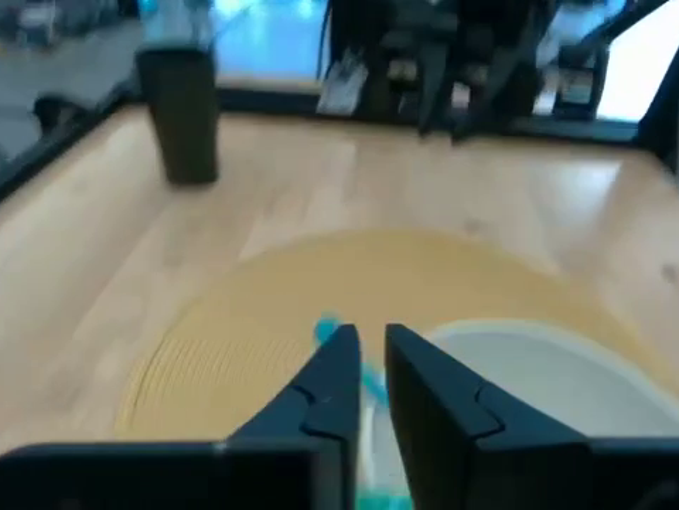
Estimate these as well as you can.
Operator: Based on this photo, what's the distance between the surface at <3, 366> and the surface at <584, 228>?
Robot: Approximately 506 mm.
Operator: dist the surface at <633, 312> to the surface at <136, 133>?
Robot: Approximately 568 mm.
Operator: Where along the depth axis is the surface at <584, 228>, counting from the camera?
Robot: Approximately 461 mm.
